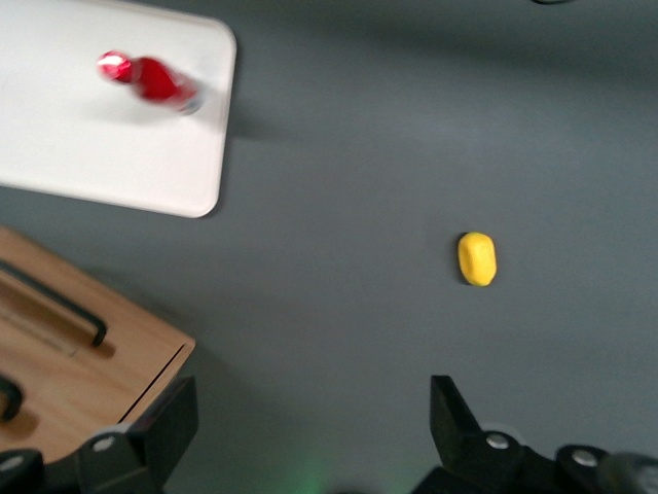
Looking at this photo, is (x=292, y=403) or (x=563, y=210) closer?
(x=563, y=210)

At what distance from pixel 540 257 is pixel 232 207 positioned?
0.47 metres

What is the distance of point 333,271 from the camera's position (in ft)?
1.96

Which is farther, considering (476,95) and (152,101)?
(476,95)

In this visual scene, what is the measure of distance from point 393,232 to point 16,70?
0.55 m

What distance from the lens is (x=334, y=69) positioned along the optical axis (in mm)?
534

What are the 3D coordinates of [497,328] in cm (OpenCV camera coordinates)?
(25.9, 12.9, 62.6)

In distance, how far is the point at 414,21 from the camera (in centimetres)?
52.3

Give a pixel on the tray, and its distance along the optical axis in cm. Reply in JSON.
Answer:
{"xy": [93, 143], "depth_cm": 54.5}

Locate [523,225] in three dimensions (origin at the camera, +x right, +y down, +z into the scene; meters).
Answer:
(0.284, -0.032, 0.590)

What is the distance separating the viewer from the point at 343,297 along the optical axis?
60.7 cm

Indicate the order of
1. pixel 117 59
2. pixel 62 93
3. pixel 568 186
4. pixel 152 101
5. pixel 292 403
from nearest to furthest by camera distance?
pixel 117 59 < pixel 152 101 < pixel 62 93 < pixel 568 186 < pixel 292 403

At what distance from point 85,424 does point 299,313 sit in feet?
0.99

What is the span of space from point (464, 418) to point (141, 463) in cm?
8.2

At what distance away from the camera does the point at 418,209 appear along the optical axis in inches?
22.84

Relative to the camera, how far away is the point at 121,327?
1.749 feet

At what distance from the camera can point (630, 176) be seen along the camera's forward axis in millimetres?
578

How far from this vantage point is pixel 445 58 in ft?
1.75
